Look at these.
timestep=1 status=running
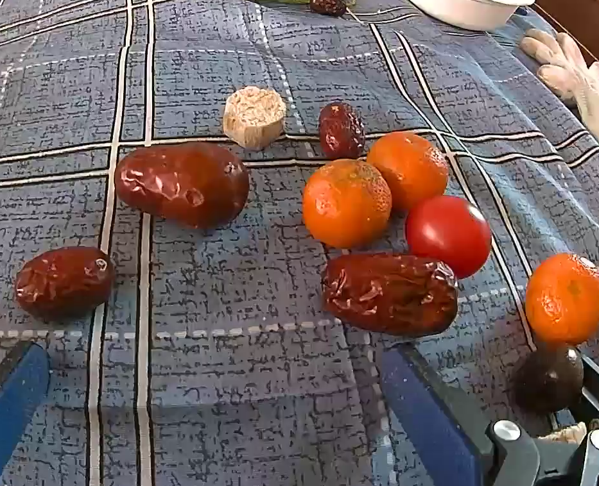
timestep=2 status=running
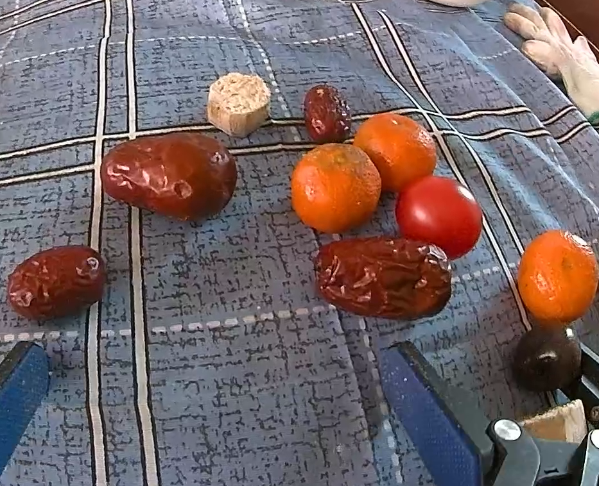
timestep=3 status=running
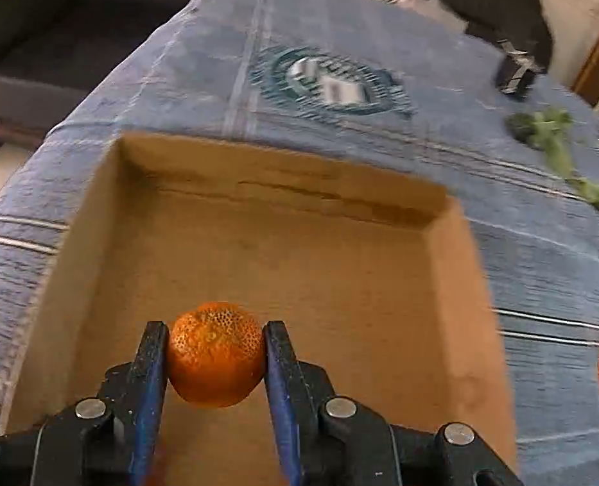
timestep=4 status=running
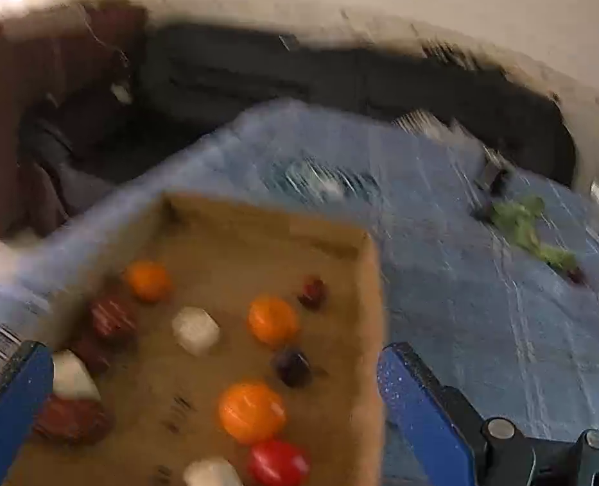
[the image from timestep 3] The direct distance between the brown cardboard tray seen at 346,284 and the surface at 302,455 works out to 0.148 m.
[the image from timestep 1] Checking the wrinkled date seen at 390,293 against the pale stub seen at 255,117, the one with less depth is the wrinkled date.
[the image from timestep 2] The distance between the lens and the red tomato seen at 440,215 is 0.126 m.
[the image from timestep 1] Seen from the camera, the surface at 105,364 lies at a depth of 0.103 m.
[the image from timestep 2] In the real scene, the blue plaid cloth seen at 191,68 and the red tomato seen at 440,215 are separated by 0.136 m, point to point.
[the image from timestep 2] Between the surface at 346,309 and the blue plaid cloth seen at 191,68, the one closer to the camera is the surface at 346,309.
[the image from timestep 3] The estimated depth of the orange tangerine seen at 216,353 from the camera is 0.103 m.
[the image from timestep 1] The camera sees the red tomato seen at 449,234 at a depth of 0.126 m.
